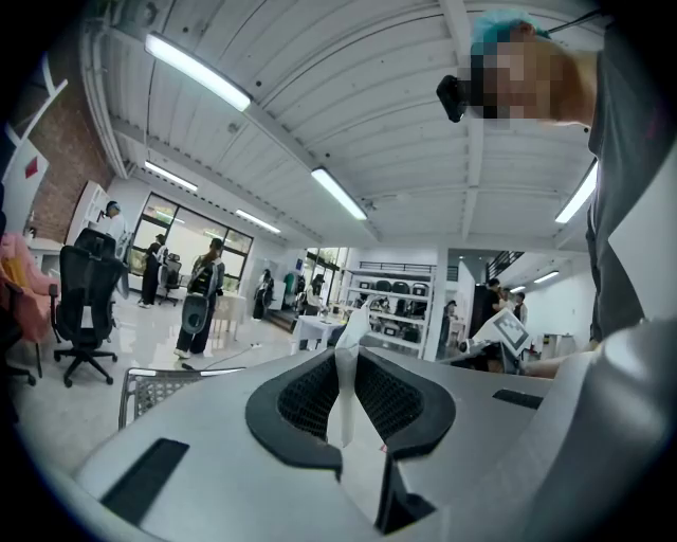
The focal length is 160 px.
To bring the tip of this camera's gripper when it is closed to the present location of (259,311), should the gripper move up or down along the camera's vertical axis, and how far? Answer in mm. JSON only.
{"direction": "down", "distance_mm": 1092}

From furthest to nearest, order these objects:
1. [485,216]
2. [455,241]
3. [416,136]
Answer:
[455,241]
[485,216]
[416,136]

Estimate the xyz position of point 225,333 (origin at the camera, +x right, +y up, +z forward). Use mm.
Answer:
(-2150, -1168, 2462)

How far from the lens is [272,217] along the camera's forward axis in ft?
11.62

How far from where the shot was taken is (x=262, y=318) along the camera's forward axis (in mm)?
4380

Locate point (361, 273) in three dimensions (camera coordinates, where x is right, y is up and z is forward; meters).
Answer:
(0.436, -0.069, 3.710)

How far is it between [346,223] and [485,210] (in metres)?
2.78

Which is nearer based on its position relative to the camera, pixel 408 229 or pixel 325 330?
pixel 325 330

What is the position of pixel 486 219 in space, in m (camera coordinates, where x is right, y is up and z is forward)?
(2.547, 0.908, 2.213)

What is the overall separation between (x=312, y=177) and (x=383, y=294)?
2440 mm

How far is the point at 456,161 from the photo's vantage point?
1.43 m

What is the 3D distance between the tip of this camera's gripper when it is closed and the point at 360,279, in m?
3.67

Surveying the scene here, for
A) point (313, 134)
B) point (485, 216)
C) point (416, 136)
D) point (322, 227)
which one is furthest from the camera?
point (322, 227)

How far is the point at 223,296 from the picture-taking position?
2181 mm

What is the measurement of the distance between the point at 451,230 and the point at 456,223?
28.6 centimetres

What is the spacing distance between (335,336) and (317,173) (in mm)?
2259

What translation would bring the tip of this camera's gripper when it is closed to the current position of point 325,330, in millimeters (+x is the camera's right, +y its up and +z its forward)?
(-253, -800, 2073)

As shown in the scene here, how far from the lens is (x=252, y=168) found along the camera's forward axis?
2205mm

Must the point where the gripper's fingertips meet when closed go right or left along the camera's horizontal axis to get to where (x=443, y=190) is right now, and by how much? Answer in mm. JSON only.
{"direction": "right", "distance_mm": 1390}

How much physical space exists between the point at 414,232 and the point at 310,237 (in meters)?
2.77

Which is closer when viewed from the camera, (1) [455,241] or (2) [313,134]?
(2) [313,134]

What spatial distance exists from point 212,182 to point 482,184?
172.21 inches

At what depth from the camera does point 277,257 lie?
18.396ft

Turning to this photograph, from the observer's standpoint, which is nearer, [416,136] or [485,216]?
[416,136]

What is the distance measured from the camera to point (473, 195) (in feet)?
5.29

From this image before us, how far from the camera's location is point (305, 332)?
2454 mm

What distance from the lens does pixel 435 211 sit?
2461mm
